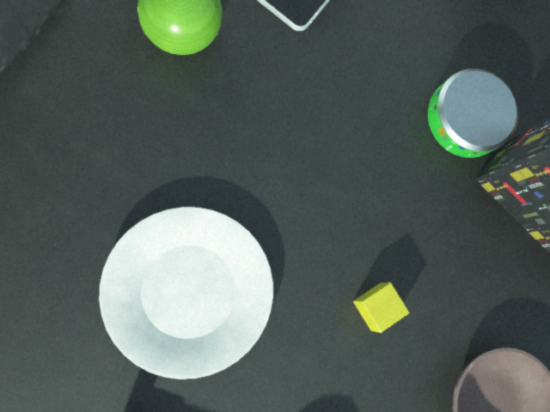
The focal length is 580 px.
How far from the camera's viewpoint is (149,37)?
529 millimetres

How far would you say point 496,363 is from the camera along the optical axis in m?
0.552

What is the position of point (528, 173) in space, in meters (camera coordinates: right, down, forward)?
(0.225, -0.029, 0.508)

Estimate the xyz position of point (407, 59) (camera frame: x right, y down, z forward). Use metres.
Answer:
(0.137, -0.152, 0.597)

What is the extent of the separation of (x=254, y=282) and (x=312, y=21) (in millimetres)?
269

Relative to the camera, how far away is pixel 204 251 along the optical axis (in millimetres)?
539

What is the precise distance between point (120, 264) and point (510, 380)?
15.16 inches

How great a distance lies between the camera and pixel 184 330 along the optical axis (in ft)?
1.727

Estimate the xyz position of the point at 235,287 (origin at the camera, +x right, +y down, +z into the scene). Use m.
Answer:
(-0.036, 0.074, 0.537)

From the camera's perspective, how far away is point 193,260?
53.6 cm

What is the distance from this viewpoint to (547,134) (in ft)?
1.623

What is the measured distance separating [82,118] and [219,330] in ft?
0.761

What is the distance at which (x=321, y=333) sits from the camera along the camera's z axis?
1.788 ft

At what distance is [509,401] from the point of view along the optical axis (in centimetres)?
55.3

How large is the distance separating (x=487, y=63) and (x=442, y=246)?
8.08 inches

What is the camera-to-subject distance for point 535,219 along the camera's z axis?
555mm

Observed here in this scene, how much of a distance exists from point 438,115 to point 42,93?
372 millimetres
